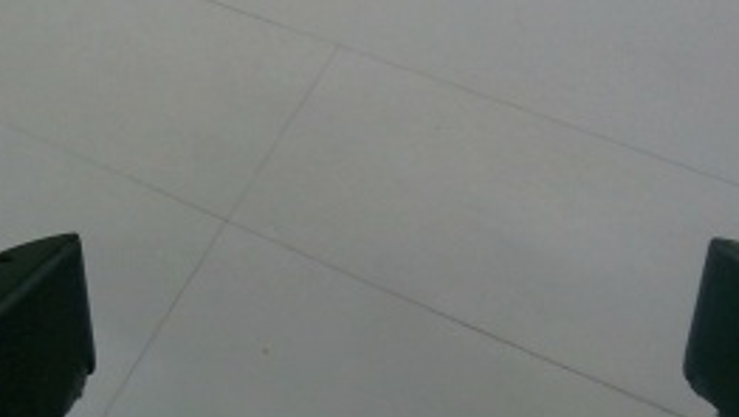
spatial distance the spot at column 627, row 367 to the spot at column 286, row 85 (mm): 161
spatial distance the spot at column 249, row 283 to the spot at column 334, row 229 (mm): 35
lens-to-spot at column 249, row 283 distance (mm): 205
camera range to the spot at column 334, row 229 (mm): 217
